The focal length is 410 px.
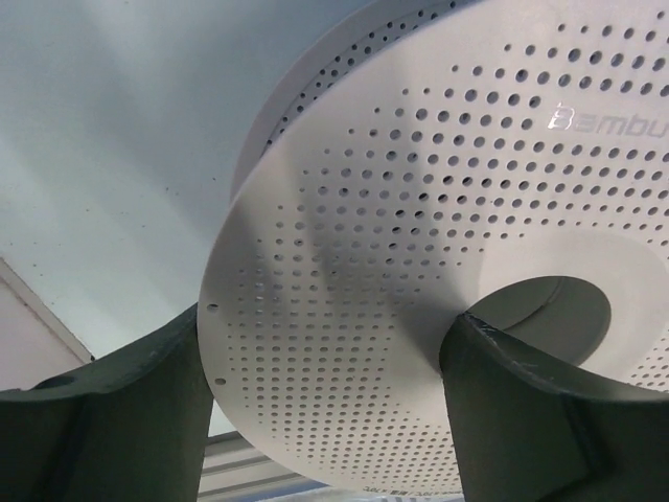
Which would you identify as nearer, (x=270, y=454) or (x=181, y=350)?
(x=181, y=350)

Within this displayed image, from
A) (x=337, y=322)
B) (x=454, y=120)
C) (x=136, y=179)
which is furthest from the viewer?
(x=136, y=179)

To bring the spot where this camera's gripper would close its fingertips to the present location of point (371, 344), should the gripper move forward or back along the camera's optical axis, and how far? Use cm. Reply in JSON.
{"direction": "back", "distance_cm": 2.9}

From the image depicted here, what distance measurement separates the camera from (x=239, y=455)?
26.3cm

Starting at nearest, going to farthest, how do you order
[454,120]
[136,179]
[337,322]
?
[454,120] < [337,322] < [136,179]

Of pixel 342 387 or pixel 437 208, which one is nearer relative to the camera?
pixel 437 208

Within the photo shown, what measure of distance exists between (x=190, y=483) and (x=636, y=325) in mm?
140

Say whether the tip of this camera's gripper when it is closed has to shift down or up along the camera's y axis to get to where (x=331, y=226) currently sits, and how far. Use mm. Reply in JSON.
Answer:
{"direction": "up", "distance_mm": 24}

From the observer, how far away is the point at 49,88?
12.7 centimetres

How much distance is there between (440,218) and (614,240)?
50 mm

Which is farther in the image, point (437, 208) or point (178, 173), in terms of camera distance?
point (178, 173)

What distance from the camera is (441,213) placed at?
0.098 meters

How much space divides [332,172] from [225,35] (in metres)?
0.069

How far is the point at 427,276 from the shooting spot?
0.108m

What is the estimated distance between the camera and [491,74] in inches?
3.16

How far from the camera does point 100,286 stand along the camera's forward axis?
0.174m

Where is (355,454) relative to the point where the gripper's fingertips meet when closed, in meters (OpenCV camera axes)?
(0.009, 0.058, 0.005)

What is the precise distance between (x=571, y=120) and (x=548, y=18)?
2.2cm

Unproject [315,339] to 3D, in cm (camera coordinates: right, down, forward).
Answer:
(-0.7, 2.4, 11.7)

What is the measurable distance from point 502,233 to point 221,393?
9.5 cm

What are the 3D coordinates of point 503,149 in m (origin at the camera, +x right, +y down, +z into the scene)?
(0.036, -0.023, 0.089)

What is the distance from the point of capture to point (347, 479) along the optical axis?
0.165 m

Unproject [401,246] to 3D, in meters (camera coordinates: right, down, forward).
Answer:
(0.016, -0.002, 0.102)

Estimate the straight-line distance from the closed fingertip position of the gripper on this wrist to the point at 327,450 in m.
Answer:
0.055

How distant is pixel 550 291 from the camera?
155 mm

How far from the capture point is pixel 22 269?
165 mm

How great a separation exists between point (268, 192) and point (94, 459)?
58 millimetres
